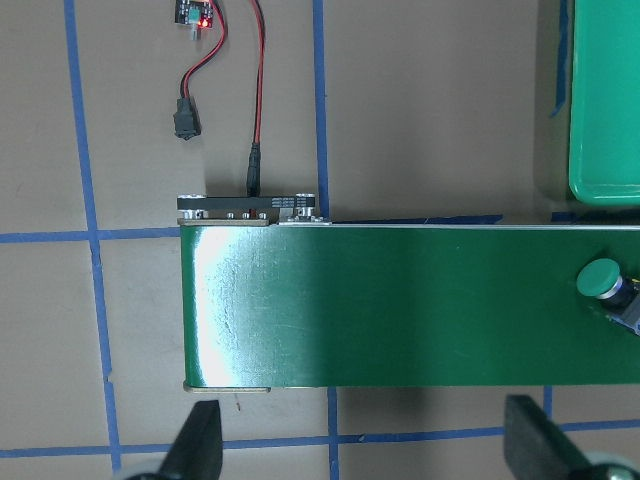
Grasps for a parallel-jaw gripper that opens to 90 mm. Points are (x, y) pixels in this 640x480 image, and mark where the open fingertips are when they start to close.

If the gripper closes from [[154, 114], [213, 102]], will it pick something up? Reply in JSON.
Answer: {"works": true}

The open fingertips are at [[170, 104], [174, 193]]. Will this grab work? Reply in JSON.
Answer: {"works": false, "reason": "slips"}

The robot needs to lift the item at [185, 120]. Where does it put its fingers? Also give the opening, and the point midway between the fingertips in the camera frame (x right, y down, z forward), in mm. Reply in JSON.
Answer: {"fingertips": [[166, 121], [207, 115]], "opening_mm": 41, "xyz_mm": [-135, -123, 462]}

